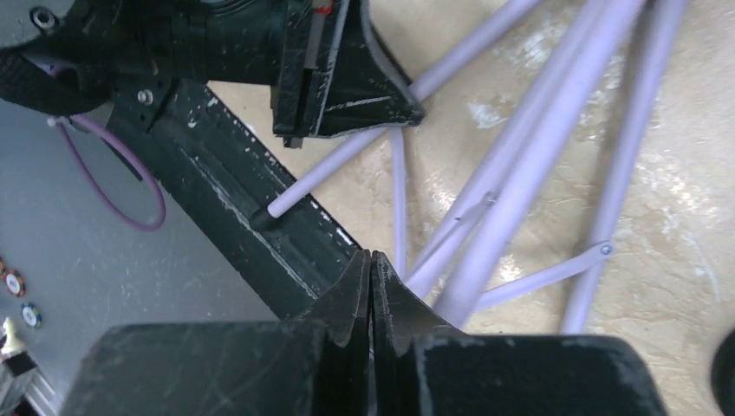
1. How far away does the spot at (x=160, y=38) sit from the point where this was shot? I need it in inches. Use a full sentence.
The spot at (x=160, y=38) has a depth from the camera of 6.3 inches.
2. Compute the depth of the spot at (x=588, y=188) in camera coordinates. I need it in inches. Use a full sentence.
Looking through the camera, the spot at (x=588, y=188) is about 9.6 inches away.
3. Tell me the depth offset from the spot at (x=227, y=66) to the spot at (x=57, y=380). I need it in inches. Use a full sentence.
In this image, the spot at (x=57, y=380) is behind the spot at (x=227, y=66) by roughly 13.5 inches.
